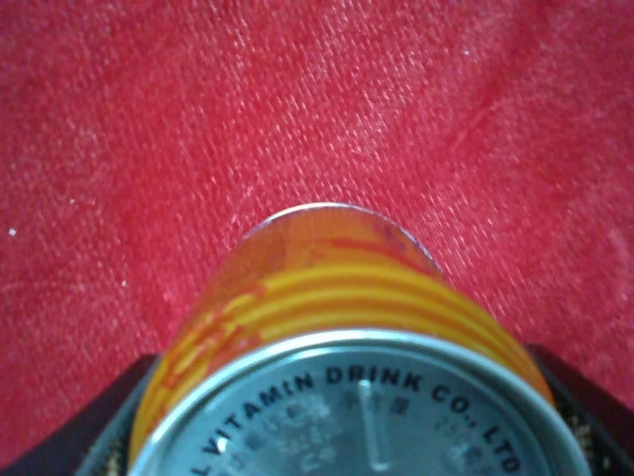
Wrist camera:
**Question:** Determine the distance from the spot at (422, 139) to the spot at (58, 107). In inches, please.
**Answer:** 3.9in.

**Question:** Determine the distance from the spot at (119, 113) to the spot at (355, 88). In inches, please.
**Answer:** 2.5in.

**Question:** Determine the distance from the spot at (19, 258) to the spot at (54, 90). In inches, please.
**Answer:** 1.9in.

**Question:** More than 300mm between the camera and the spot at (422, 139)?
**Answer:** No.

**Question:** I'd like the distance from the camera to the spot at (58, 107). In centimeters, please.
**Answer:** 16.5cm.

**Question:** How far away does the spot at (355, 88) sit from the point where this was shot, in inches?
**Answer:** 6.5in.

